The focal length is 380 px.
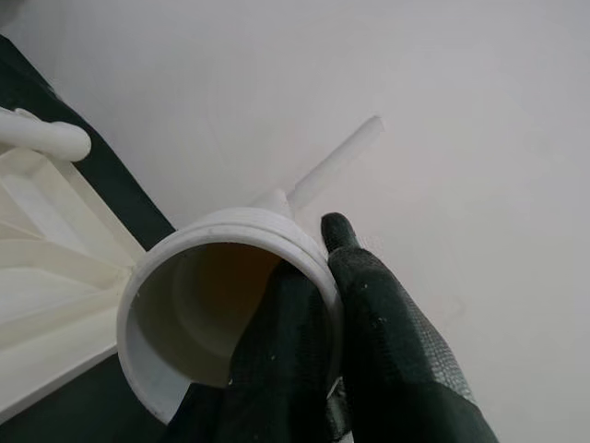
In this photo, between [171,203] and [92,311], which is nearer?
[92,311]

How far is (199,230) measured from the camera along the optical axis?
7.3 cm

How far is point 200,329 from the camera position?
10.6 centimetres

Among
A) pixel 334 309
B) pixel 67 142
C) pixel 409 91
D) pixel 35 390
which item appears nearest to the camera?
pixel 334 309

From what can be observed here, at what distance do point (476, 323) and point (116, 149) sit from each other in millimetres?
811

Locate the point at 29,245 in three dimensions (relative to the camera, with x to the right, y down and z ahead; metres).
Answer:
(-0.252, 0.020, 0.353)

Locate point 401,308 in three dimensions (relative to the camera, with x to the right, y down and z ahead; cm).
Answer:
(1.8, 1.5, 6.4)

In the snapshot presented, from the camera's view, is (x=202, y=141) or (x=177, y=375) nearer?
(x=177, y=375)

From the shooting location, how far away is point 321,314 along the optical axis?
6.9cm

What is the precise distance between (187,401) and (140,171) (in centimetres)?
80.4

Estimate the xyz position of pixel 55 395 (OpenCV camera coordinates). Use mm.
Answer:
(-183, 131, 286)

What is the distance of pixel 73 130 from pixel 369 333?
0.557m

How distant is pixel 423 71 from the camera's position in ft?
2.311

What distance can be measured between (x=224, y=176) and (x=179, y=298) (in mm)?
712

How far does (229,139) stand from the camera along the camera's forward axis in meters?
0.790

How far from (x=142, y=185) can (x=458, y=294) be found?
0.679 metres

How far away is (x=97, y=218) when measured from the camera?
19.49 inches

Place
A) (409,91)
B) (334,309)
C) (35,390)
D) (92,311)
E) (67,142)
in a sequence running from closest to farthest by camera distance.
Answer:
(334,309) → (35,390) → (92,311) → (67,142) → (409,91)

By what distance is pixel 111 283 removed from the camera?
431 millimetres

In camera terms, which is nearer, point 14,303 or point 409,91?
point 14,303

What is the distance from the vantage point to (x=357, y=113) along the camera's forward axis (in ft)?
2.436

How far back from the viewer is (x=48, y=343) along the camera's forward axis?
288 millimetres

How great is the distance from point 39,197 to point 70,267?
119 millimetres
